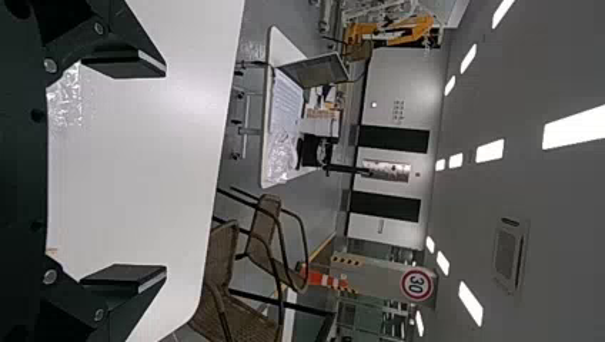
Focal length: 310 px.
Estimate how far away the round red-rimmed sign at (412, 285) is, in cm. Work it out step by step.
Actual size ≈ 43.6 cm
Edge pixels: (401, 285), (433, 285)
Apparent size = 433 − 401 = 32 px
Distance from the camera = focal length × actual size / apparent size = 310 × 43.6 / 32 = 422.4 cm
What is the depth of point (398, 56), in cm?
1000.8
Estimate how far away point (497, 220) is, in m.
4.225
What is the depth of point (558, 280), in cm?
265.4
